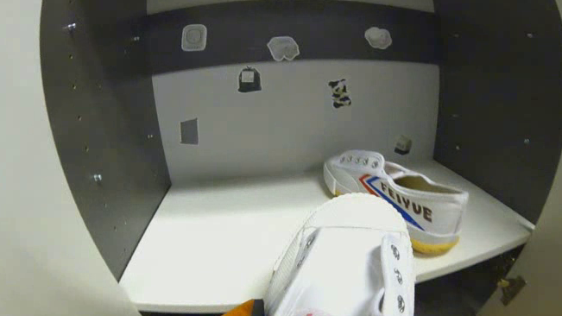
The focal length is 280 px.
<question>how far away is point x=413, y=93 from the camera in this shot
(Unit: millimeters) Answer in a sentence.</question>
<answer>The z-distance from the camera to point x=413, y=93 is 436 mm.</answer>
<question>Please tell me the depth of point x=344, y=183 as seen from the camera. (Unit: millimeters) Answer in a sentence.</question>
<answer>The camera is separated from point x=344, y=183 by 358 mm.</answer>
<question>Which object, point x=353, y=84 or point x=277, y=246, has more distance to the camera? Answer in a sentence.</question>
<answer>Comparing point x=277, y=246 and point x=353, y=84, the more distant object is point x=353, y=84.</answer>
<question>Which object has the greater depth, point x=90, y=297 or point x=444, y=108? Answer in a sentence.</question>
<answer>Out of point x=90, y=297 and point x=444, y=108, the one further from the camera is point x=444, y=108.</answer>
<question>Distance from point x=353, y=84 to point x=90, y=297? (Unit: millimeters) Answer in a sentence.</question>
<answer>The real-world distance between point x=90, y=297 and point x=353, y=84 is approximately 455 mm.</answer>
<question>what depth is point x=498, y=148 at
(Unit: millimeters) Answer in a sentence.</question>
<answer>Point x=498, y=148 lies at roughly 301 mm from the camera.</answer>
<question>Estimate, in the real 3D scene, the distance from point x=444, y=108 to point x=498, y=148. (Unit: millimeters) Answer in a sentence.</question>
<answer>The estimated distance from point x=498, y=148 to point x=444, y=108 is 156 mm.</answer>
